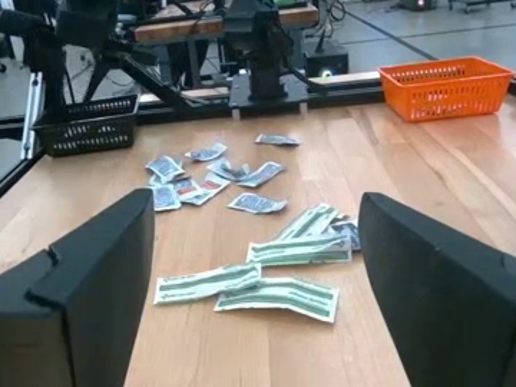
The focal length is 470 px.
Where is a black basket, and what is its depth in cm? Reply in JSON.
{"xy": [92, 126], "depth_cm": 67.8}
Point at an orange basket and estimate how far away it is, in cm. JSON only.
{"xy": [446, 88], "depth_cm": 62.8}
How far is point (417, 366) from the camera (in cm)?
8.2
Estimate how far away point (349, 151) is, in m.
0.585
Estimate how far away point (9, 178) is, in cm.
61.8
